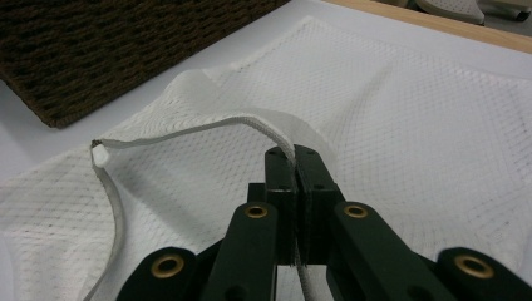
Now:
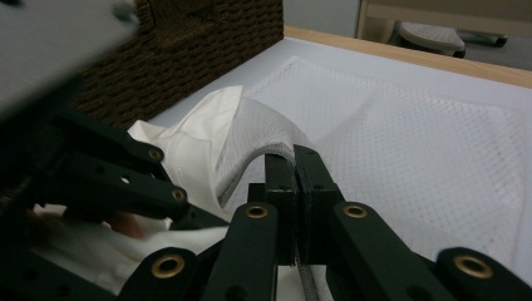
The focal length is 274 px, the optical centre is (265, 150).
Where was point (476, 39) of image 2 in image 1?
[496, 12]
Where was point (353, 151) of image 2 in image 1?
[369, 121]
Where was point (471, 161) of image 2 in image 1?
[494, 137]
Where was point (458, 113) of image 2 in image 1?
[484, 86]
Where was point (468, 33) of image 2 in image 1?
[489, 4]
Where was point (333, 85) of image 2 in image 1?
[349, 50]
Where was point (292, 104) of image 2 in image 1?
[305, 69]
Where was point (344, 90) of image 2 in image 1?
[361, 56]
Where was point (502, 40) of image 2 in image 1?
[524, 14]
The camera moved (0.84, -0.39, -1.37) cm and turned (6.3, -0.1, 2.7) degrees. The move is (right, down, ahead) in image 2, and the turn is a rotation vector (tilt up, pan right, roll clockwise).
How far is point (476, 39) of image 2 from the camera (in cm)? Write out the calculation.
Same point in image 1: (496, 12)
Lens distortion: small
Without the rotation = (496, 12) rotated by (-6.3, 0.1, -2.7) degrees = (480, 38)
Disparity in x = 480 - 476 = 4 px, too small to triangulate
Depth by eye ~ 165.6 cm
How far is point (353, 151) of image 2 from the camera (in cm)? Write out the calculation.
Same point in image 1: (369, 121)
Lens distortion: small
Without the rotation = (369, 121) rotated by (-6.3, 0.1, -2.7) degrees = (368, 146)
Disparity in x = 368 - 353 = 15 px
Pixels from centre = 368 - 265 = 103 px
Depth = (focal length * move right - pixels from centre * move ahead) / disparity = (274 * 0.84 - 103 * (-1.37)) / 15 = (230.16 - (-141.11)) / 15 = 371.27 / 15 = 24.8 cm
